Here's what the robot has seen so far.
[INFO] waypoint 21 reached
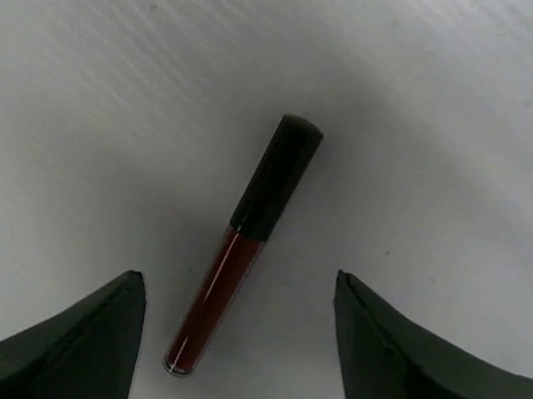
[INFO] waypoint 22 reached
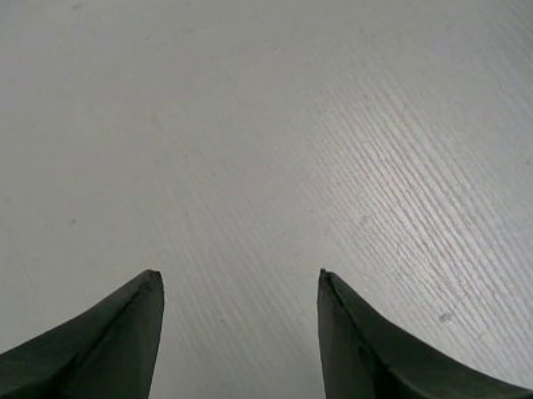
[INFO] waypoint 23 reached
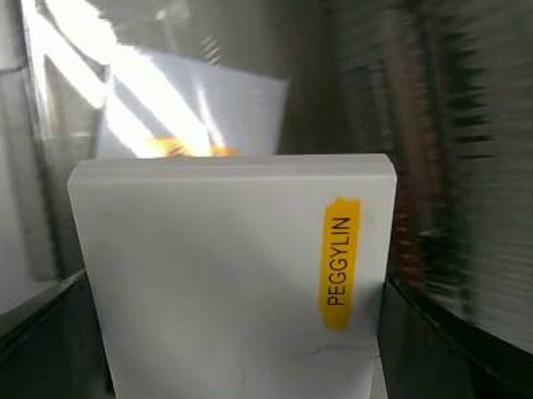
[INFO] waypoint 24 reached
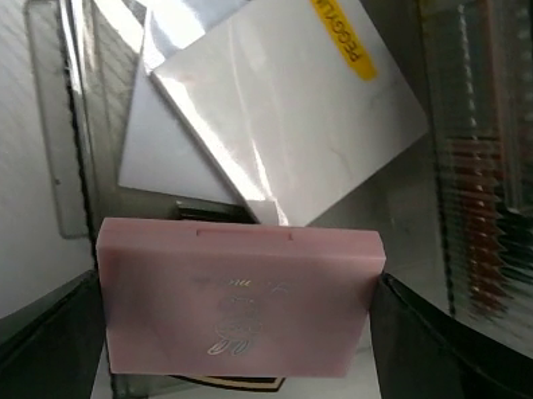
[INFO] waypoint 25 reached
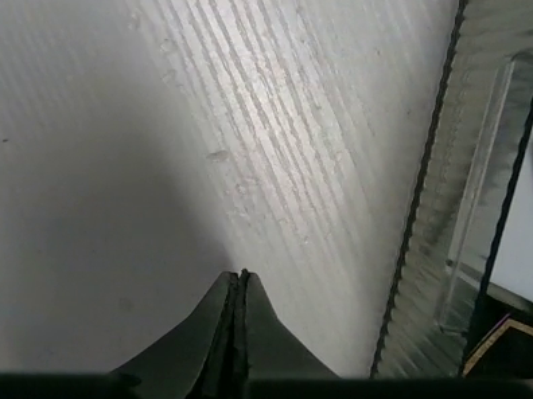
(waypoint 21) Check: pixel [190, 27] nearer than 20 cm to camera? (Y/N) Y
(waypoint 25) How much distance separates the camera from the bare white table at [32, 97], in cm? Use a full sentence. The distance between the lens and the bare white table at [32, 97] is 15.0 cm.
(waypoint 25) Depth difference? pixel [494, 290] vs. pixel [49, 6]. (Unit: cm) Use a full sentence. The depth of pixel [494, 290] exceeds that of pixel [49, 6] by 2.6 cm.
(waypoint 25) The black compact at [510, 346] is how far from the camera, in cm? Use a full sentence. Looking through the camera, the black compact at [510, 346] is about 16.7 cm away.
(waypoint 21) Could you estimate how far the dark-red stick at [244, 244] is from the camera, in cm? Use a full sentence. The camera's distance to the dark-red stick at [244, 244] comes out to 16.9 cm.
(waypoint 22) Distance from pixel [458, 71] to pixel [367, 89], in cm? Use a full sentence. The 3D distance between pixel [367, 89] and pixel [458, 71] comes to 5.0 cm.
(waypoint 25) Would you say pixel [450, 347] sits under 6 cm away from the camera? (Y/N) N
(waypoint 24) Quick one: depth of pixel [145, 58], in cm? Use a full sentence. The distance from the camera to pixel [145, 58] is 19.2 cm.
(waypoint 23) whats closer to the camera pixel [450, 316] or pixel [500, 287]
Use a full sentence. Checking pixel [450, 316] against pixel [500, 287], the one with less depth is pixel [450, 316].
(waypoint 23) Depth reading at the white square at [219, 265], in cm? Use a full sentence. Along the camera's viewing axis, the white square at [219, 265] is 13.0 cm out.
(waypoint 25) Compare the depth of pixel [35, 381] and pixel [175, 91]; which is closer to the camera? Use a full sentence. Between pixel [35, 381] and pixel [175, 91], the one that comes first in depth is pixel [35, 381].
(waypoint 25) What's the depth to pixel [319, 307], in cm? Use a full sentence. The z-distance from the camera to pixel [319, 307] is 17.8 cm.
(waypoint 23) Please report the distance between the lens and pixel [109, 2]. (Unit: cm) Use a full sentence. Pixel [109, 2] lies at roughly 22.4 cm from the camera.
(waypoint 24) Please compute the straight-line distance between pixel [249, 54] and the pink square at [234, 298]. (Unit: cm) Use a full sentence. Pixel [249, 54] and the pink square at [234, 298] are 8.7 cm apart.
